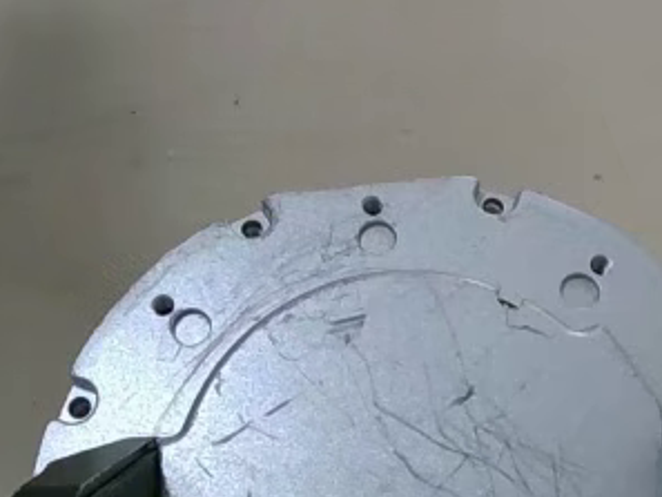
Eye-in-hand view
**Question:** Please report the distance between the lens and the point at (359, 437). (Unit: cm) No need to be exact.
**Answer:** Approximately 10 centimetres.

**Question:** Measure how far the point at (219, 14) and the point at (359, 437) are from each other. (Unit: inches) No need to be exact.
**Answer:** Approximately 3 inches.

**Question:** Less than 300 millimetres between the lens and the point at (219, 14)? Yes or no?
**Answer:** Yes.

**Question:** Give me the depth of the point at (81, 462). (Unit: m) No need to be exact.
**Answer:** Approximately 0.09 metres.

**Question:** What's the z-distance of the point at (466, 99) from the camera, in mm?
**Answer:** Approximately 149 millimetres.

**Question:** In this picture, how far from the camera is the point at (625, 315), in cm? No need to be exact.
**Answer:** Approximately 10 centimetres.

